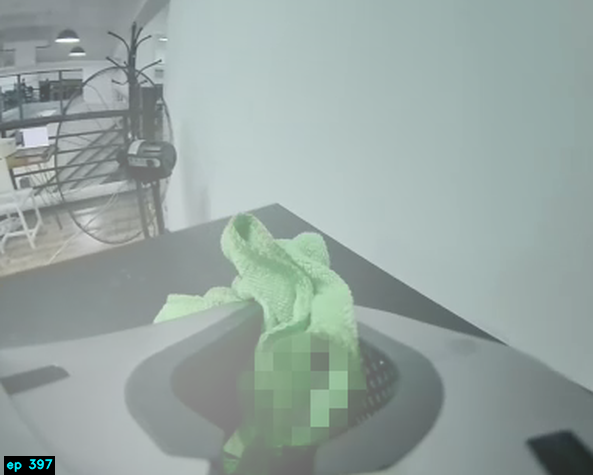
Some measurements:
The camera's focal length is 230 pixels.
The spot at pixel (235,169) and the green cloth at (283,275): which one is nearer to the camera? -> the green cloth at (283,275)
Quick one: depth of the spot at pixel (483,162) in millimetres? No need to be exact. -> 320 mm
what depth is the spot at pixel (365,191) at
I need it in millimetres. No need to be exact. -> 502 mm
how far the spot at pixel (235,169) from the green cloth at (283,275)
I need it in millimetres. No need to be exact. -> 843 mm
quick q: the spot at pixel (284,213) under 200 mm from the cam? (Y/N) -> N
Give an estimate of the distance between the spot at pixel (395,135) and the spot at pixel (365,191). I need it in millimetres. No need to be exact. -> 137 mm
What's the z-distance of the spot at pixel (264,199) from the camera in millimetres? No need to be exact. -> 781 mm
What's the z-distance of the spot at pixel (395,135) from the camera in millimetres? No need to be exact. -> 412 mm
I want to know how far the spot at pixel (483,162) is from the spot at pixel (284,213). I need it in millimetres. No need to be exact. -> 338 mm
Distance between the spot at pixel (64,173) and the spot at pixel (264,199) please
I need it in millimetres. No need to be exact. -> 3995 mm
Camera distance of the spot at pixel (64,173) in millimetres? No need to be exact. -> 2588 mm
